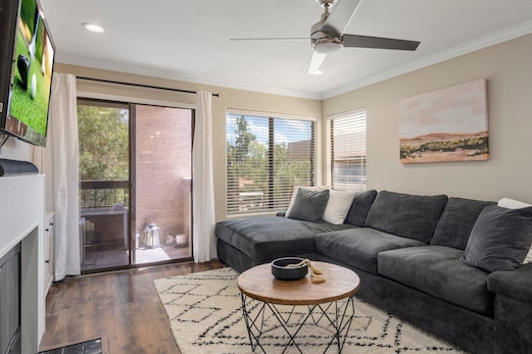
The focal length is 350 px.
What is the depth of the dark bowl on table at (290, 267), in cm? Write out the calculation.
Edge pixels: (271, 270), (309, 268)
Physical size ≈ 24.6 cm
Size in the image = √((309 − 271)² + (270 − 268)²) = 38 px
Depth = focal length × physical size / size in the image = 350 × 24.6 / 38 = 226.6 cm
